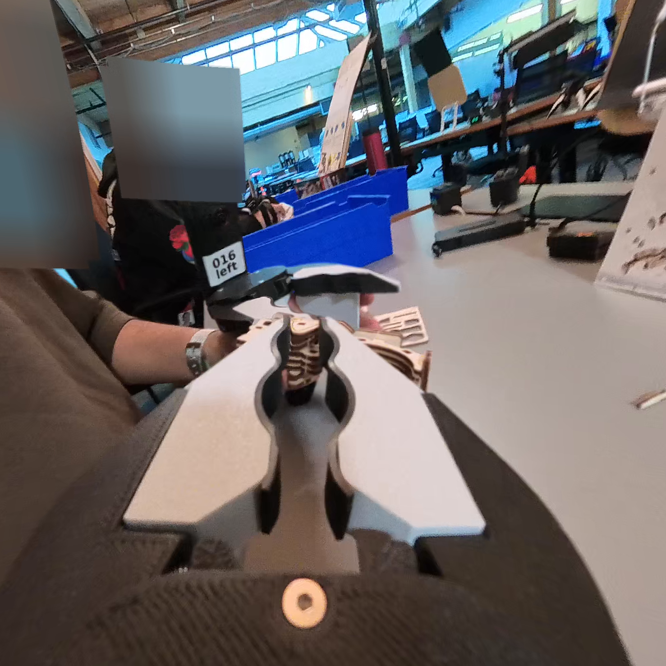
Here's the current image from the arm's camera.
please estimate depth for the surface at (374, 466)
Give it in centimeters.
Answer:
7.4 cm.
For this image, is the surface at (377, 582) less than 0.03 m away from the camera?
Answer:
No.
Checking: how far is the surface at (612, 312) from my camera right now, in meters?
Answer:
0.344 m.
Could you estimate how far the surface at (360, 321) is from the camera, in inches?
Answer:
13.2 in.
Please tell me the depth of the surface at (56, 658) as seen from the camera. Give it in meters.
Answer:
0.040 m.
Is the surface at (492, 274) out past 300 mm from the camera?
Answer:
Yes.
